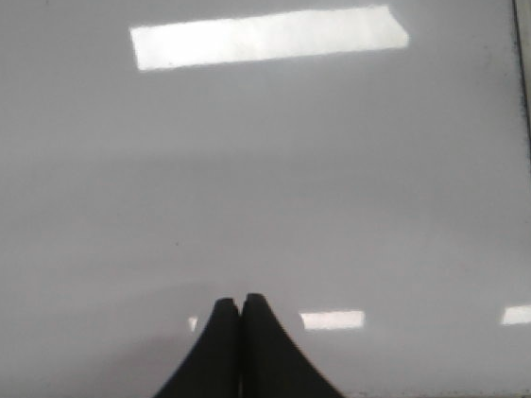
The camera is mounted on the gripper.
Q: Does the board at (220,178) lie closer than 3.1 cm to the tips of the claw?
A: no
